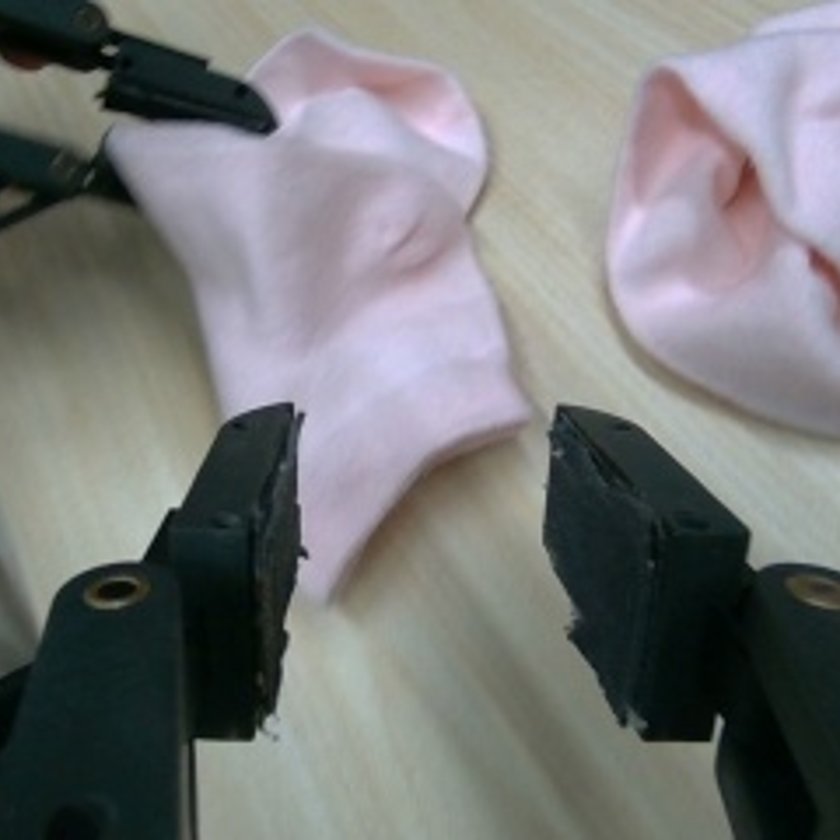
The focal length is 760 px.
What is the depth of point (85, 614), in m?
0.065
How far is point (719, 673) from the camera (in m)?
0.070
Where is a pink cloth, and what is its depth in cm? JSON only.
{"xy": [313, 218], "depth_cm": 16.5}
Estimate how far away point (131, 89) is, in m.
0.174
